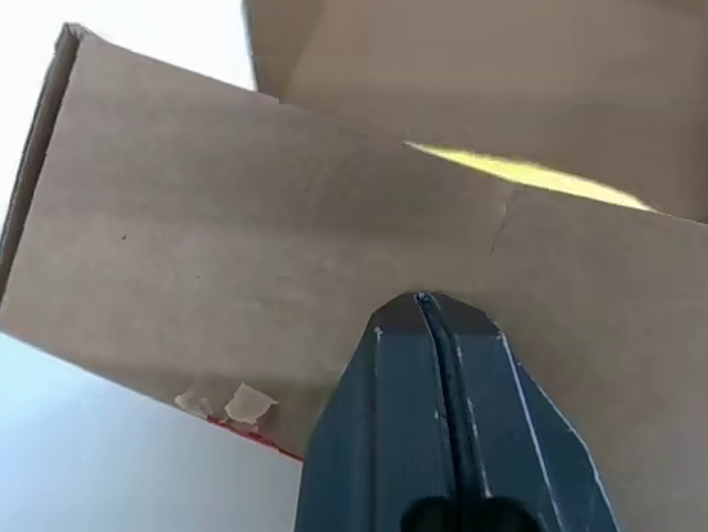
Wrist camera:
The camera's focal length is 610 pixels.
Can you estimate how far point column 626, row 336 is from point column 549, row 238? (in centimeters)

The distance is about 2.0 centimeters.

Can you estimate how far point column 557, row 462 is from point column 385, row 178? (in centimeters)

The distance is about 5.7 centimeters.

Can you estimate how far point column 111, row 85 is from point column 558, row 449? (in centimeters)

The distance is about 9.5 centimeters.

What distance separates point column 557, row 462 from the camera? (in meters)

I'd say 0.061 meters.

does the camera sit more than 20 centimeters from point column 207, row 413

No

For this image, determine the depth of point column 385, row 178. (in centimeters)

Its depth is about 10.3 centimeters.

